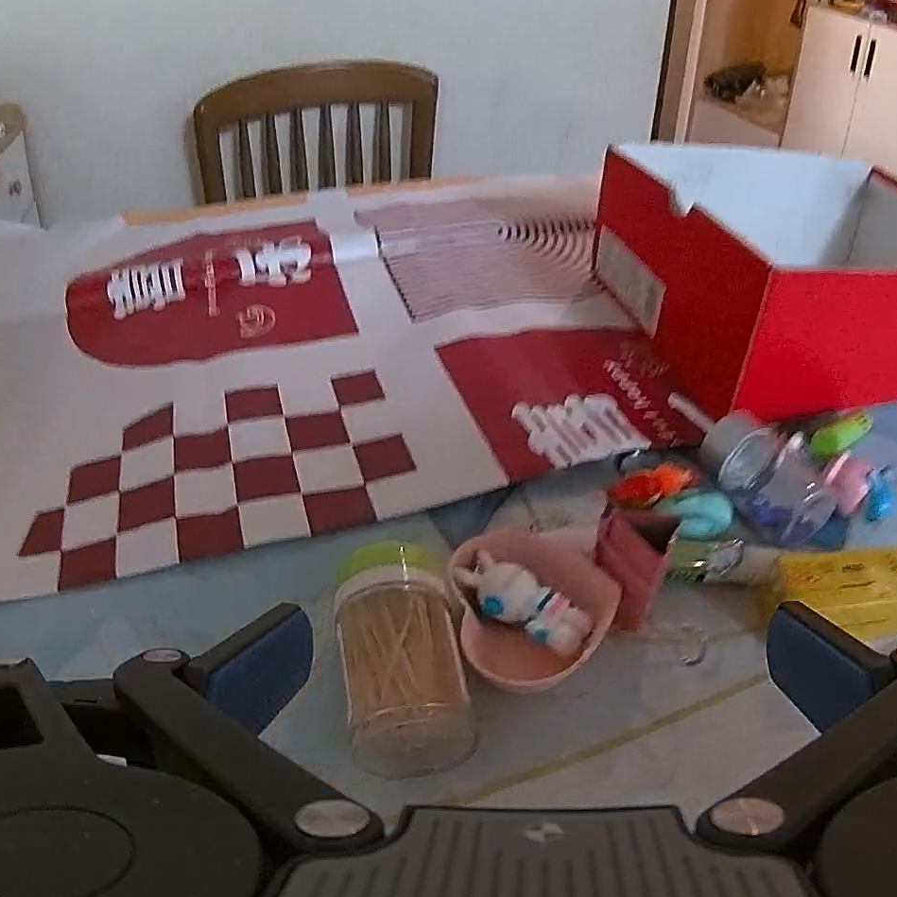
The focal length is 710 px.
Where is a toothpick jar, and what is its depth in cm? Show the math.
Pixel: (407, 663)
Opposite edges: (341, 666), (459, 653)
Apparent span = √((459 - 341)² + (666 - 653)²) = 119 px
Actual span ≈ 4.2 cm
Distance from the camera = focal length × actual span / apparent span = 710 × 4.2 / 119 = 25.1 cm
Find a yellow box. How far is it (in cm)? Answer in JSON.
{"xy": [852, 592], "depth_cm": 28.4}
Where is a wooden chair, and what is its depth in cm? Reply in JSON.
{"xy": [318, 129], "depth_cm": 118.8}
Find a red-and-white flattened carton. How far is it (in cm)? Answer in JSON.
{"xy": [171, 379], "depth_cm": 40.0}
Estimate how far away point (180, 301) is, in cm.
47.0
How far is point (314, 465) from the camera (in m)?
0.357
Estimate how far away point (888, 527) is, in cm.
36.2
